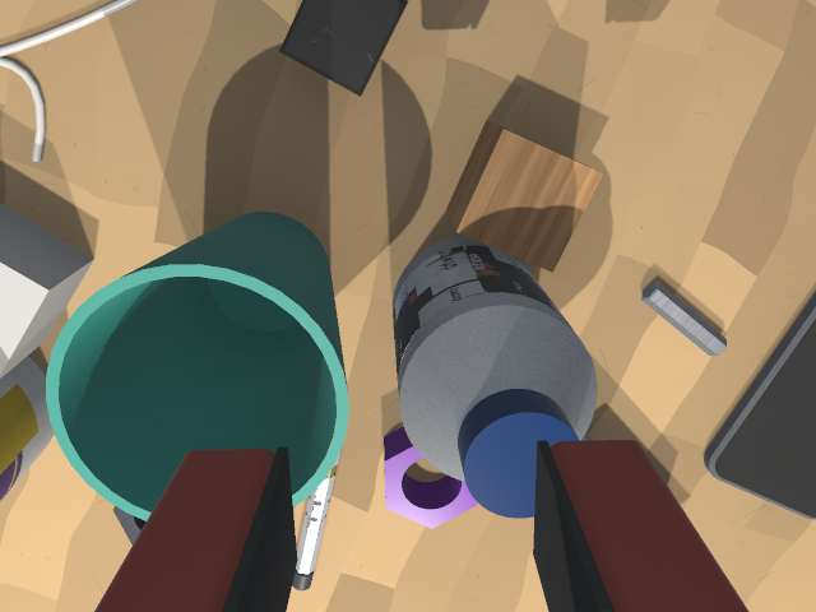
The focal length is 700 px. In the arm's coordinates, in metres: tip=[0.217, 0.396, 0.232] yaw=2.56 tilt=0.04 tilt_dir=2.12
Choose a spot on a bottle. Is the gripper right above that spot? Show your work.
Bottle: pixel (486, 370)
Spot straight below the gripper: (388, 228)
Offset right in the image ≈ 0.023 m
Offset up in the image ≈ -0.016 m
Image right, in the arm's axes = (cos(yaw), sin(yaw)) = (cos(2.56), sin(2.56)) = (-0.836, 0.549)
Image up, in the arm's axes = (-sin(yaw), cos(yaw)) = (-0.549, -0.836)
Move = offset right × image right + offset up × image up = 0.023 × (-0.836, 0.549) + (-0.016) × (-0.549, -0.836) = (-0.010, 0.026) m
Goal = tip + move = (0.217, 0.396) + (-0.010, 0.026) = (0.207, 0.422) m
Distance to move = √((-0.010)² + 0.026²) = 0.028 m
Lined up (within 0.02 m)? 0.028 ≥ 0.02, so no
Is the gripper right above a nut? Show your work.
Nut: pixel (420, 494)
Spot straight below the gripper: (388, 228)
Offset right in the image ≈ 0.010 m
Offset up in the image ≈ -0.115 m
Image right, in the arm's axes = (cos(yaw), sin(yaw)) = (cos(2.56), sin(2.56)) = (-0.836, 0.549)
Image up, in the arm's axes = (-sin(yaw), cos(yaw)) = (-0.549, -0.836)
Move = offset right × image right + offset up × image up = 0.010 × (-0.836, 0.549) + (-0.115) × (-0.549, -0.836) = (0.055, 0.102) m
Goal = tip + move = (0.217, 0.396) + (0.055, 0.102) = (0.272, 0.498) m
Distance to move = √(0.055² + 0.102²) = 0.116 m
Lined up (within 0.02 m)? 0.116 ≥ 0.02, so no
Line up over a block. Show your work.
Block: pixel (520, 196)
Spot straight below the gripper: (388, 228)
Offset right in the image ≈ 0.043 m
Offset up in the image ≈ 0.018 m
Image right, in the arm's axes = (cos(yaw), sin(yaw)) = (cos(2.56), sin(2.56)) = (-0.836, 0.549)
Image up, in the arm's axes = (-sin(yaw), cos(yaw)) = (-0.549, -0.836)
Move = offset right × image right + offset up × image up = 0.043 × (-0.836, 0.549) + 0.018 × (-0.549, -0.836) = (-0.046, 0.009) m
Goal = tip + move = (0.217, 0.396) + (-0.046, 0.009) = (0.171, 0.405) m
Distance to move = √((-0.046)² + 0.009²) = 0.047 m
Lined up before moving (within 0.02 m)? 0.047 ≥ 0.02, so no
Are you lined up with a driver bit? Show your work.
Driver bit: pixel (684, 319)
Spot straight below the gripper: (388, 228)
Offset right in the image ≈ 0.118 m
Offset up in the image ≈ -0.039 m
Image right, in the arm's axes = (cos(yaw), sin(yaw)) = (cos(2.56), sin(2.56)) = (-0.836, 0.549)
Image up, in the arm's axes = (-sin(yaw), cos(yaw)) = (-0.549, -0.836)
Move = offset right × image right + offset up × image up = 0.118 × (-0.836, 0.549) + (-0.039) × (-0.549, -0.836) = (-0.077, 0.097) m
Goal = tip + move = (0.217, 0.396) + (-0.077, 0.097) = (0.140, 0.493) m
Distance to move = √((-0.077)² + 0.097²) = 0.124 m
Lined up (within 0.02 m)? 0.124 ≥ 0.02, so no
